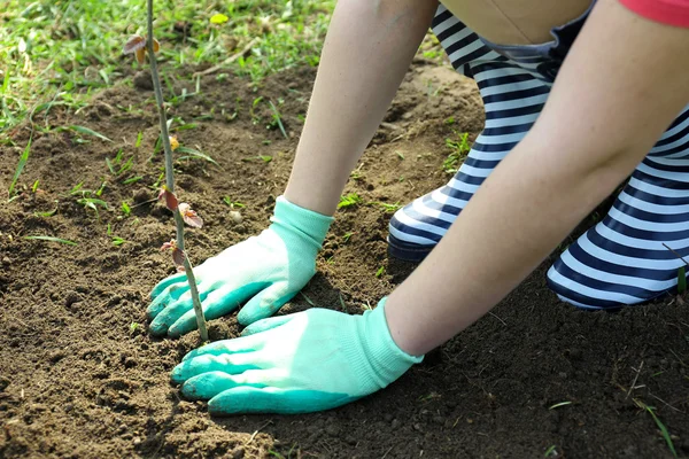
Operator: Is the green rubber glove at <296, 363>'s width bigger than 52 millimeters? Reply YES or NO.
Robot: YES.
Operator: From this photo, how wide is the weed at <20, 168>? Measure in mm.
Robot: About 7 millimeters.
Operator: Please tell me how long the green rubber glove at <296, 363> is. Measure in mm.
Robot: About 217 millimeters.
